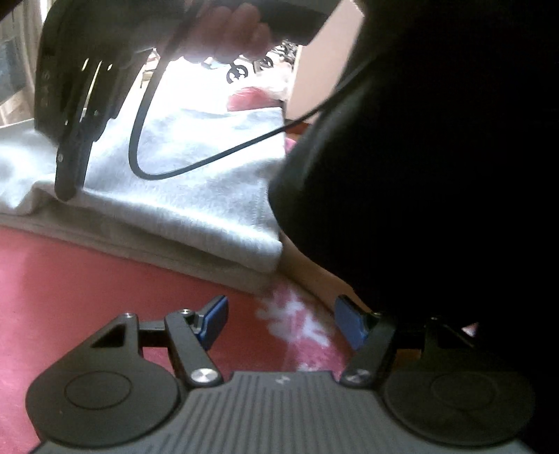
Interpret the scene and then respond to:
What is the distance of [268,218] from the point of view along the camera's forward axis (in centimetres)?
22.3

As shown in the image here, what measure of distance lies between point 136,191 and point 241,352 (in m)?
0.172

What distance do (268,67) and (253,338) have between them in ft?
5.800

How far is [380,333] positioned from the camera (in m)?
0.084

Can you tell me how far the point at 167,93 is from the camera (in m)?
1.404

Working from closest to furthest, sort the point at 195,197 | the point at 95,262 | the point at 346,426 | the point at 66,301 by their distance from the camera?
1. the point at 346,426
2. the point at 66,301
3. the point at 95,262
4. the point at 195,197

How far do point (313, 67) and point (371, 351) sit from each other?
1287mm

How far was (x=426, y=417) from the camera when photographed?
42 mm

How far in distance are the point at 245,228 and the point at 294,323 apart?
91 mm

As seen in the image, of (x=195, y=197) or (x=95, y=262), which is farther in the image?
(x=195, y=197)

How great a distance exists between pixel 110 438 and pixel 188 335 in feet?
0.161

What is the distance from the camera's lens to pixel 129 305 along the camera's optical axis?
6.39 inches

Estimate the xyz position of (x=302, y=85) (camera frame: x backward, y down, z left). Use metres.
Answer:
(-1.108, -0.773, -0.099)

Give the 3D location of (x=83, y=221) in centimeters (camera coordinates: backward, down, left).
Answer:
(-18.1, -1.9, 17.4)

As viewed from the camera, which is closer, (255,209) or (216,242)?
(216,242)

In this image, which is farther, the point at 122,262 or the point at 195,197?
the point at 195,197

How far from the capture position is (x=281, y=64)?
1258mm

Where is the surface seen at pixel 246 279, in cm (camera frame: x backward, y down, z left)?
(-20.5, 2.9, 2.8)

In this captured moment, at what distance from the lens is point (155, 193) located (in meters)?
0.219

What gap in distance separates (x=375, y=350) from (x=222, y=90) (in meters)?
1.818

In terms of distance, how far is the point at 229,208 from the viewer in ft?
0.738

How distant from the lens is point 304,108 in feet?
3.977

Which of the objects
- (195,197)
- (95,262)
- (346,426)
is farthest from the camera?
(195,197)
